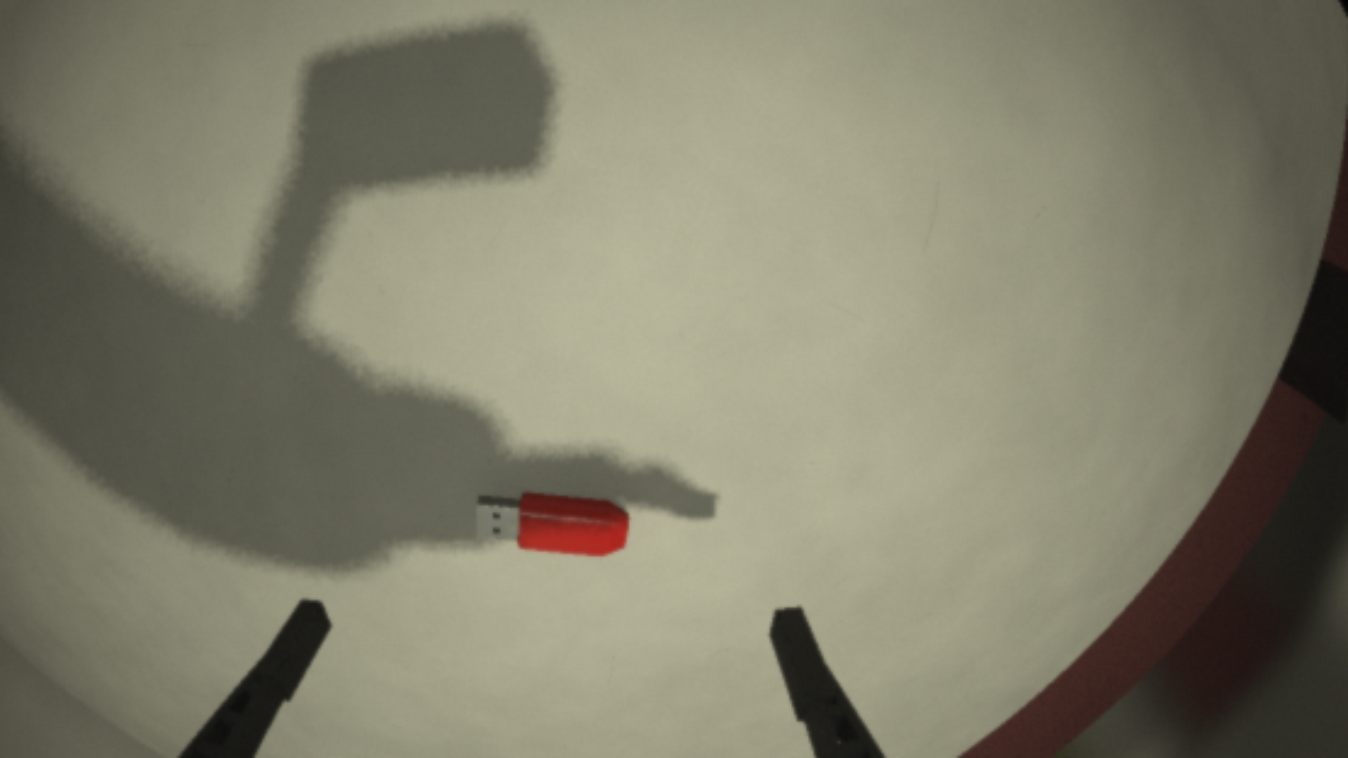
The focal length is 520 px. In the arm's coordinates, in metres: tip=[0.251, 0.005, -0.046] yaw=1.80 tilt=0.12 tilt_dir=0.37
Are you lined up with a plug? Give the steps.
Plug: pixel (554, 523)
Where the gripper would land: (548, 527)
Gap right in the picture ≈ 0.001 m
Gap up in the picture ≈ 0.002 m
Picture right, in the arm's axes = (cos(yaw), sin(yaw)) = (cos(1.80), sin(1.80)) = (-0.227, 0.974)
Picture up, in the arm's axes = (-sin(yaw), cos(yaw)) = (-0.974, -0.227)
Move = gap right × picture right + gap up × picture up = 0.001 × (-0.227, 0.974) + 0.002 × (-0.974, -0.227) = (-0.002, 0.001) m
New position = tip + move = (0.251, 0.005) + (-0.002, 0.001) = (0.249, 0.006) m
Length of the move = √((-0.002)² + 0.001²) = 0.002 m
Lined up (within 0.02 m)? 0.002 < 0.02, so yes
